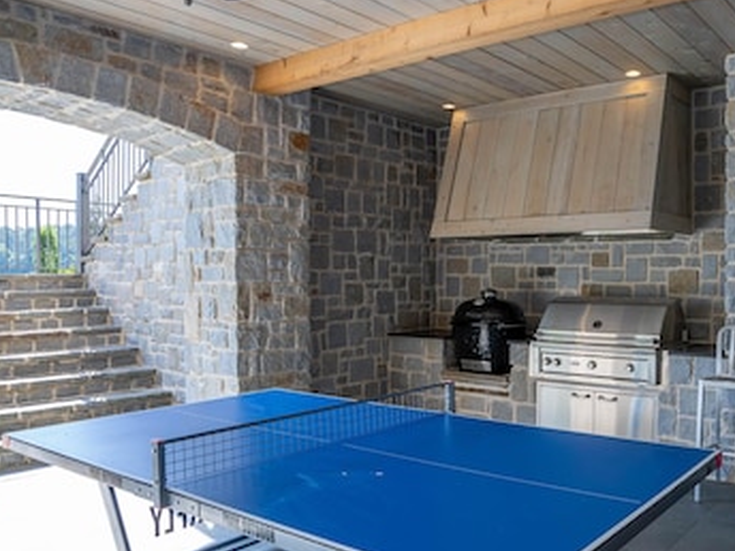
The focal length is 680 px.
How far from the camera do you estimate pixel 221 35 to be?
420 cm

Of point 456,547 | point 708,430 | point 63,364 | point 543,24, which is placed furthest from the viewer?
point 63,364

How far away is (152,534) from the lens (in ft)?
11.7

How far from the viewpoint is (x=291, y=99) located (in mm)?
4982

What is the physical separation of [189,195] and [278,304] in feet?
3.38

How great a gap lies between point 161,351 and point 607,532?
17.5 feet

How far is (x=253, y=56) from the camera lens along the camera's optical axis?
181 inches

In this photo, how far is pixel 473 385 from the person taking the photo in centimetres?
521

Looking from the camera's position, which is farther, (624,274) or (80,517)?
(624,274)

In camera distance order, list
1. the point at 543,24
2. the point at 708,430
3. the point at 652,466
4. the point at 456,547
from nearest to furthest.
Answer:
1. the point at 456,547
2. the point at 652,466
3. the point at 543,24
4. the point at 708,430

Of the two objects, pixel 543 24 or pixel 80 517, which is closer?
pixel 543 24

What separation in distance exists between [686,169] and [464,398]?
95.5 inches

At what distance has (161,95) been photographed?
437cm

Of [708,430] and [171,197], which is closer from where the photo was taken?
[708,430]

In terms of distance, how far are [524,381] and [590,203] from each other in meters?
1.40

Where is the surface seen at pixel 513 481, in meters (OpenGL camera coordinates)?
(0.41, -0.58, -1.85)

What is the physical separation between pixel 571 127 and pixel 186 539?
11.6 feet

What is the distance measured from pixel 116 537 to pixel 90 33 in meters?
2.74

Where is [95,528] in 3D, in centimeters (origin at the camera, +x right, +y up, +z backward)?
(-134, -129, -370)

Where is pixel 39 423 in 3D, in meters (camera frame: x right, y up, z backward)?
(-2.31, -1.08, -5.37)

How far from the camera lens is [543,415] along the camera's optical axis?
4810mm

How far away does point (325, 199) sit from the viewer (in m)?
5.53

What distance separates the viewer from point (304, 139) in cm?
509
